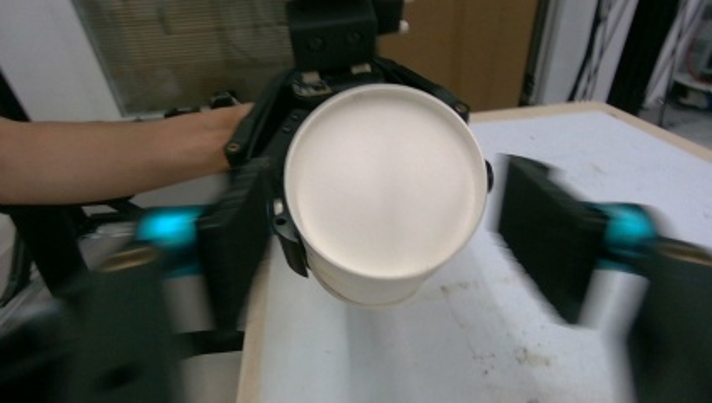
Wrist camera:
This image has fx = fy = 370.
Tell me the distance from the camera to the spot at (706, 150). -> 45.0 cm
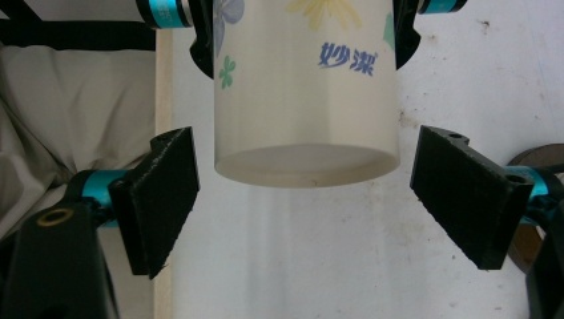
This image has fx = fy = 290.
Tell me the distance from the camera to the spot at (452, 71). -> 23.3 cm
